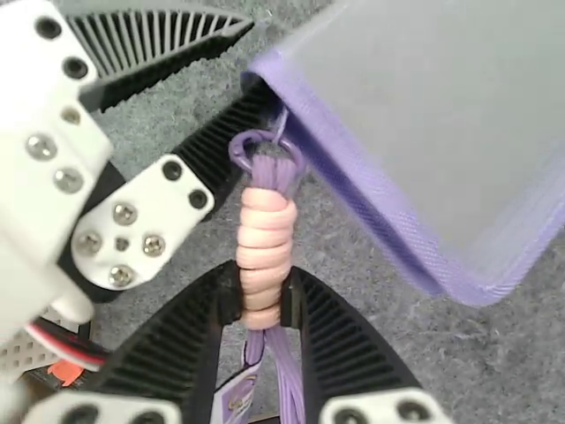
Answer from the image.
### I want to know how far the surface at (x=237, y=352) is from the camera. Report lengths in centimetres. Number only.
27.4

### In the actual world, the surface at (x=317, y=383) is how far from the surface at (x=285, y=299), in centimetres? Number only.
4.0

### i need the depth for the surface at (x=485, y=66)
Report lengths in centimetres. Number only.
22.1

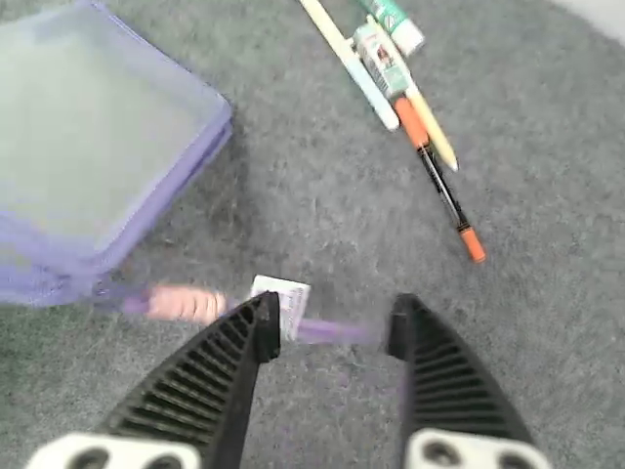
### I want to know how far the orange-and-black marker at pixel (x=442, y=186) is from the camera. Report lengths in centimetres. Number only.
35.4

### In the actual world, the surface at (x=314, y=389) is how far from the orange-and-black marker at pixel (x=442, y=186), in centimetres? Number only.
18.4

### i need the depth for the yellow pencil at pixel (x=435, y=137)
Report lengths in centimetres. Number only.
36.0

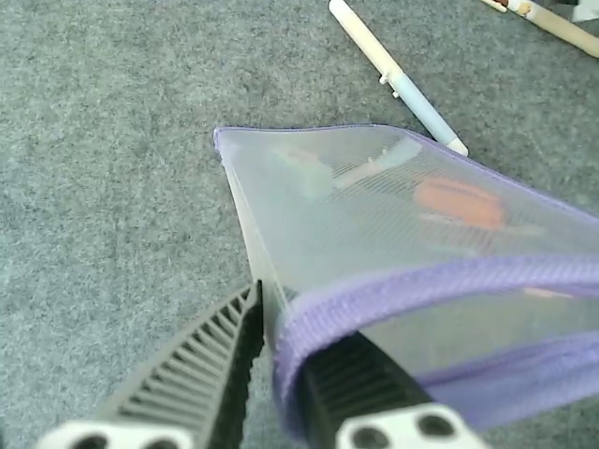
### I want to know how far the surface at (x=508, y=38) is from the camera. Report lengths in centimetres. Number only.
25.9

### In the actual world, the surface at (x=193, y=47) is how far from the surface at (x=319, y=408), in centimetres? Number only.
22.0

### i need the depth for the surface at (x=159, y=225)
Report lengths in centimetres. Number only.
24.2

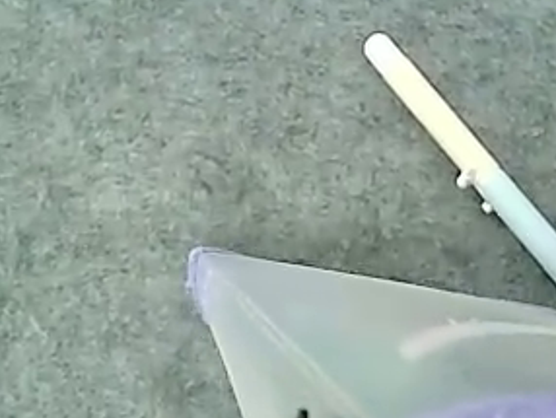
### I want to know how far the surface at (x=391, y=117) is from the camera. Report lengths in centimetres. Number only.
29.2

### In the actual world, the surface at (x=173, y=253) is how far from the surface at (x=358, y=162), in centimetres? Number only.
6.6

### i need the depth for the surface at (x=508, y=109)
Report lengths in centimetres. Number only.
29.5

